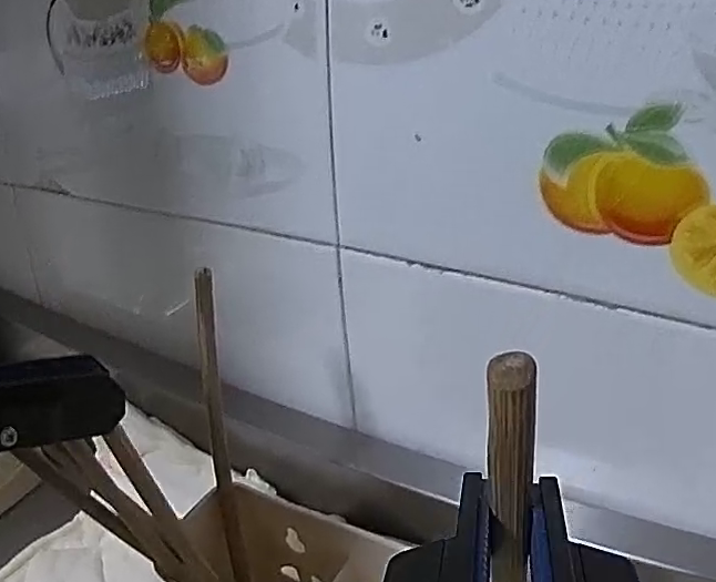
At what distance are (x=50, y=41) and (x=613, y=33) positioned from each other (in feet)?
1.159

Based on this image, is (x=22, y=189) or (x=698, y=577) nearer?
(x=698, y=577)

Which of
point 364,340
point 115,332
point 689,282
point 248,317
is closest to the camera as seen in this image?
point 689,282

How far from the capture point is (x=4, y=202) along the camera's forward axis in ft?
1.693

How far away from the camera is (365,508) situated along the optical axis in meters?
0.356

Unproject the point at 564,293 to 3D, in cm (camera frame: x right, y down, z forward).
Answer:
(8.4, 0.1, 26.9)

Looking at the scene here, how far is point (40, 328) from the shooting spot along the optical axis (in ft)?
1.678

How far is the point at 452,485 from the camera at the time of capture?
0.331 meters

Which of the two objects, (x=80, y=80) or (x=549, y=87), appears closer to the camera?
(x=549, y=87)

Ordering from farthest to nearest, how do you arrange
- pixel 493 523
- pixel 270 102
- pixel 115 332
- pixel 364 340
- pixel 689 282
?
pixel 115 332 > pixel 364 340 > pixel 270 102 > pixel 689 282 > pixel 493 523

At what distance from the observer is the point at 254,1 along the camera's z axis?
0.294 metres

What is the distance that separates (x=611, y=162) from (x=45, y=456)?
23.0 centimetres

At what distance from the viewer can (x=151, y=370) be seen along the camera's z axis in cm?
44.4

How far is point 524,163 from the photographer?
0.254 m

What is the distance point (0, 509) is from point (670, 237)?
0.525 m

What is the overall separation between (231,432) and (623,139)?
27.6cm

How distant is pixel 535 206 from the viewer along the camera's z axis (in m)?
0.259

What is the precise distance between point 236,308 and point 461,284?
151 mm

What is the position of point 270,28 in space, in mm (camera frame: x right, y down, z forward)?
(-43, -119, 295)

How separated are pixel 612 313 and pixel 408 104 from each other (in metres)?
0.119

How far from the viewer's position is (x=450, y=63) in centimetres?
25.4

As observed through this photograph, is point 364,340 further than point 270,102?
Yes

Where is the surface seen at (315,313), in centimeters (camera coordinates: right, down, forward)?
(-2.2, 1.1, 35.4)
